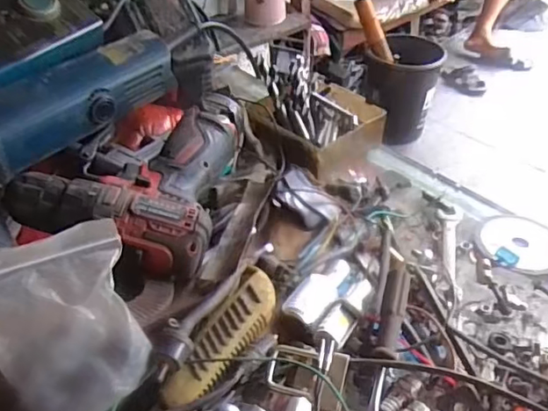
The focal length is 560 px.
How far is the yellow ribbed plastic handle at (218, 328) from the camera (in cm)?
38.5
